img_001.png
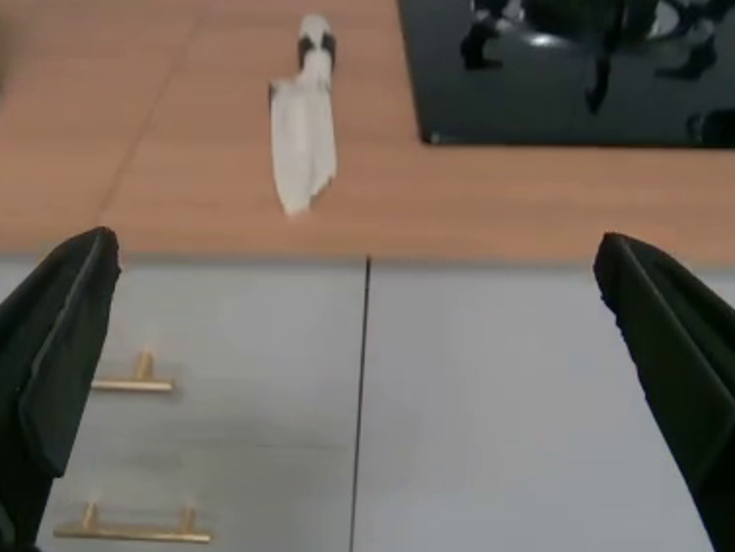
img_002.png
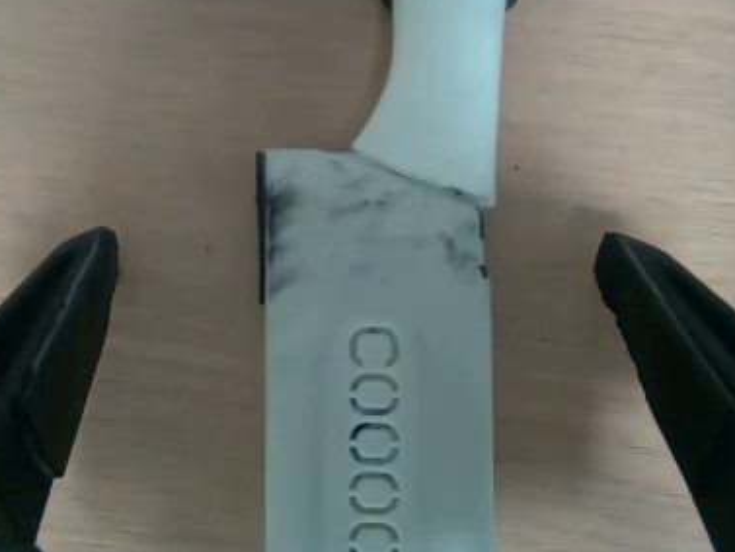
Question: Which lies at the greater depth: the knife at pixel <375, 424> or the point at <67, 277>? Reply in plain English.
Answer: The knife at pixel <375, 424> is farther.

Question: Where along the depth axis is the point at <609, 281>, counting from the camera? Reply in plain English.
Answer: The point at <609, 281> sits about 13.3 centimetres away.

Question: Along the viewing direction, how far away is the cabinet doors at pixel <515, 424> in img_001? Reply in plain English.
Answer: 51.8 centimetres.

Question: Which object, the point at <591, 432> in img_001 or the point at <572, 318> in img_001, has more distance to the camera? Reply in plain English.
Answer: That would be the point at <591, 432> in img_001.

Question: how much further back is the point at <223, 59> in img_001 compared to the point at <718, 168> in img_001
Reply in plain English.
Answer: About 9.8 centimetres further away.

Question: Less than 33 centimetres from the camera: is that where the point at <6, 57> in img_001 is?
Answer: nope

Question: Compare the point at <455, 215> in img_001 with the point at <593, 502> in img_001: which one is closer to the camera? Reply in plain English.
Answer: The point at <455, 215> in img_001 is nearer.

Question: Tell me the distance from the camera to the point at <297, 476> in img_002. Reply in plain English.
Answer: I'd say 12.5 centimetres.

